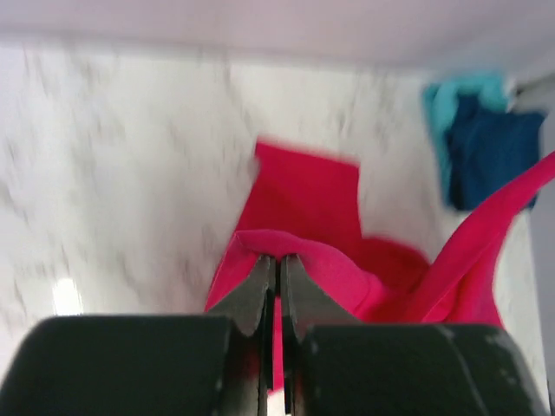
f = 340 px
Q1. The teal t-shirt at (442, 104) to point (473, 77), how far in m? A rough figure will do.
A1. 0.12 m

Q2. How far back from the lens is the teal t-shirt at (442, 104) in m? A rough figure will do.
A2. 0.58 m

Q3. Identify the one closer to the camera: point (137, 396) or the navy t-shirt at (490, 152).
A3. point (137, 396)

Q4. Estimate the camera's range to point (492, 177). Answer in m. A rough figure will do.
A4. 0.59 m

Q5. Need depth of point (501, 121) from the camera. Answer in m. A rough figure will do.
A5. 0.61 m

Q6. I wonder if point (360, 69) is further away from the camera than point (68, 13).
A6. yep

Q7. What depth would a depth sensor at the camera report for point (473, 77) in m? A rough figure will do.
A7. 0.63 m

